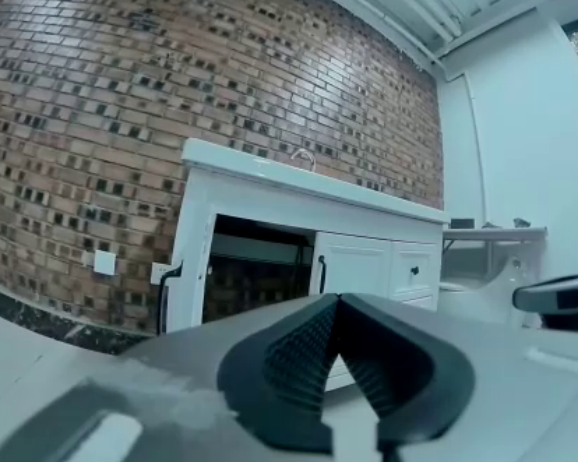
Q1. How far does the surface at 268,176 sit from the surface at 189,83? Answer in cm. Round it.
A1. approximately 78cm

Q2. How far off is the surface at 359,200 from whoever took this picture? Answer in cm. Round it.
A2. approximately 59cm

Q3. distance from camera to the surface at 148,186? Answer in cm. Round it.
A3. approximately 81cm

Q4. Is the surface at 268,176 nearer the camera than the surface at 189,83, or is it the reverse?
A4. the surface at 268,176

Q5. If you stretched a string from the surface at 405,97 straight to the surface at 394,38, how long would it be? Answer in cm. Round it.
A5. approximately 71cm

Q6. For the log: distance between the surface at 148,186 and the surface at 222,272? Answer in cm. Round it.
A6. approximately 48cm

